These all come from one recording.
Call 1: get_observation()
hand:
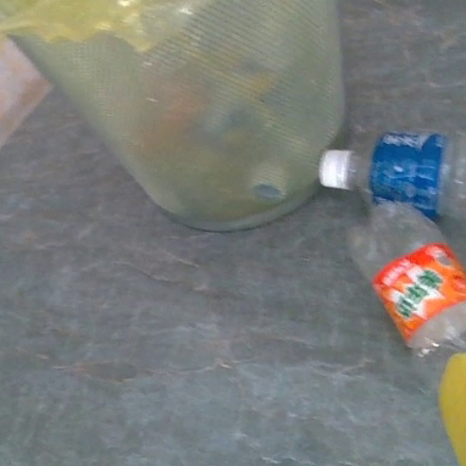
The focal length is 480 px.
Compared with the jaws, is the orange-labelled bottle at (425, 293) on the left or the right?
Right.
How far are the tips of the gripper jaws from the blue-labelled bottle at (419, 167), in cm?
28.4 centimeters.
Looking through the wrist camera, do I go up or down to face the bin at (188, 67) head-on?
Up.
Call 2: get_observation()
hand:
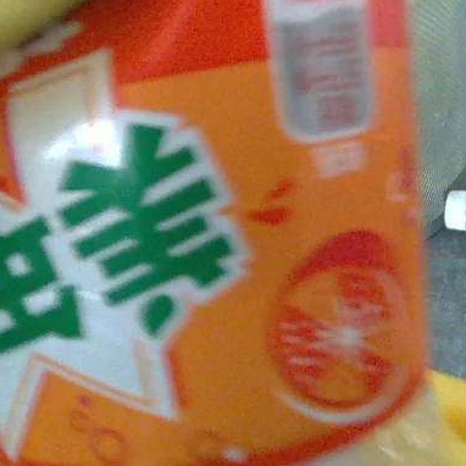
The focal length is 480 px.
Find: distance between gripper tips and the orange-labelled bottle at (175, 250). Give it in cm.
5.1 centimeters.
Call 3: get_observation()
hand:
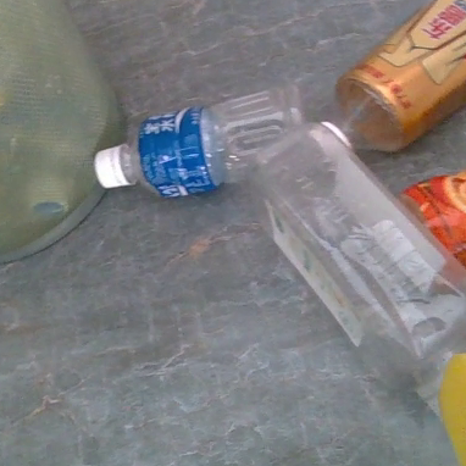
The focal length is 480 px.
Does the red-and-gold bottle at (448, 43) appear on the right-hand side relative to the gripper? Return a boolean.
True
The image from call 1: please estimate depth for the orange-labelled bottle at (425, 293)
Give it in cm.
27.8 centimeters.
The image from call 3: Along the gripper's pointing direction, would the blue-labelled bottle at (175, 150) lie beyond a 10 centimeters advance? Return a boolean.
True
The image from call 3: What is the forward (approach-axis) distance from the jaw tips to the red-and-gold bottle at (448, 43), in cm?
24.7 centimeters.
